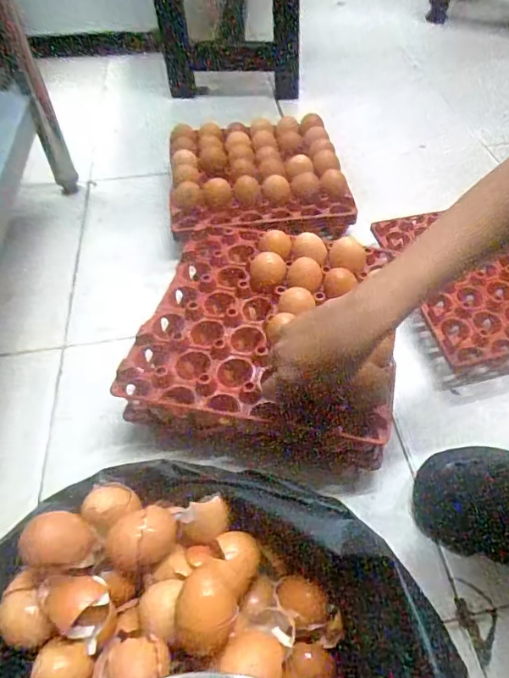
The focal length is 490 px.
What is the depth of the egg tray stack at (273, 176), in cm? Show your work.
Opposite edges: (168, 203), (353, 196)
Actual span ≈ 30.2 cm
Span in pixels = √((353 - 168)² + (203 - 196)²) = 185 px
Distance = focal length · actual span / span in pixels = 490 · 30.2 / 185 = 80.0 cm
